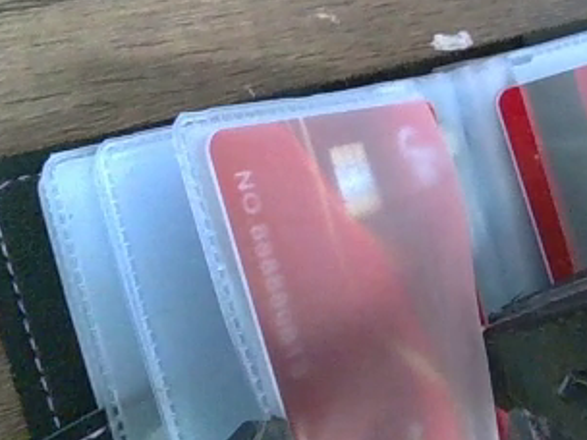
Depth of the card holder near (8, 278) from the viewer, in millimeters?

120 mm.

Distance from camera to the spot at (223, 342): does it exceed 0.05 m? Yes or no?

Yes.

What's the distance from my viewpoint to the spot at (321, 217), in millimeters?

108 mm.

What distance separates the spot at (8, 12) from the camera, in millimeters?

123 mm.

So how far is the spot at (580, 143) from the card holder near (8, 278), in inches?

3.9 in.

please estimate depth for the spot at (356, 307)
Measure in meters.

0.110 m.

